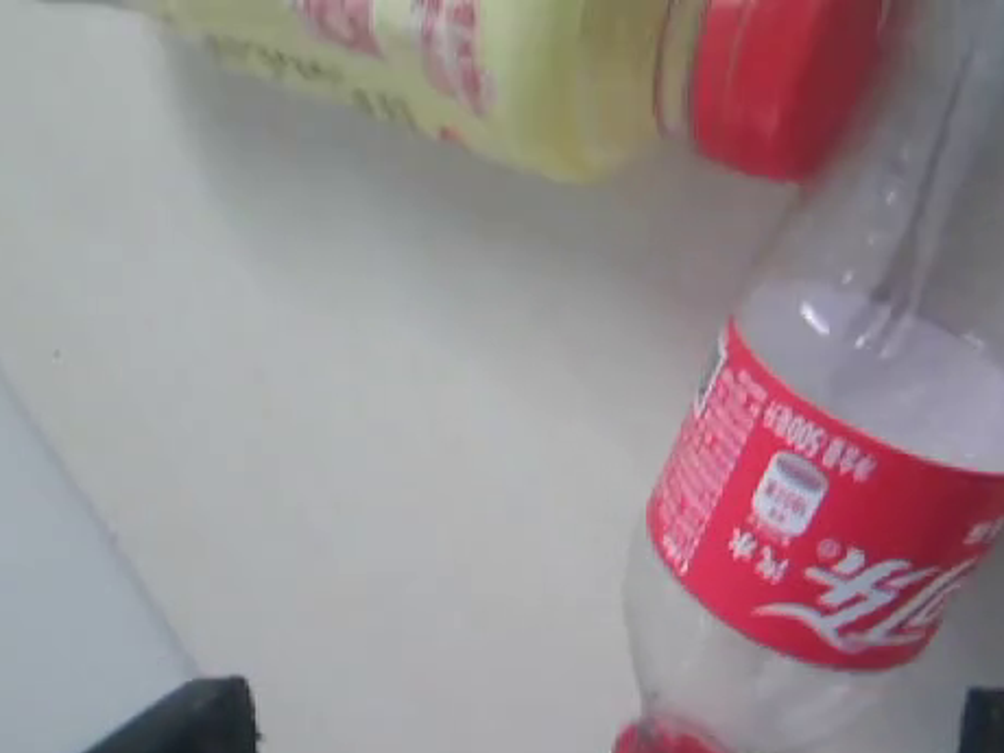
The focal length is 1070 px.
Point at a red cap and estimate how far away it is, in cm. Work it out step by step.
Location: (782, 66)
Opposite edges: (697, 62), (862, 95)
Apparent span = √((862 - 697)² + (95 - 62)²) = 168 px
True span ≈ 2.7 cm
Distance from the camera = focal length · true span / apparent span = 1070 · 2.7 / 168 = 17.2 cm
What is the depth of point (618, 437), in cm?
26.5
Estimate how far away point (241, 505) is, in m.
0.341
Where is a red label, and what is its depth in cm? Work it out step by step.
Location: (817, 535)
Opposite edges: (675, 449), (957, 588)
Apparent span = √((957 - 675)² + (588 - 449)²) = 314 px
True span ≈ 5.5 cm
Distance from the camera = focal length · true span / apparent span = 1070 · 5.5 / 314 = 18.7 cm
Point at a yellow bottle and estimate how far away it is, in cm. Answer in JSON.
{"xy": [555, 88], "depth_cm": 17.6}
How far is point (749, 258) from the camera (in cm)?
23.4
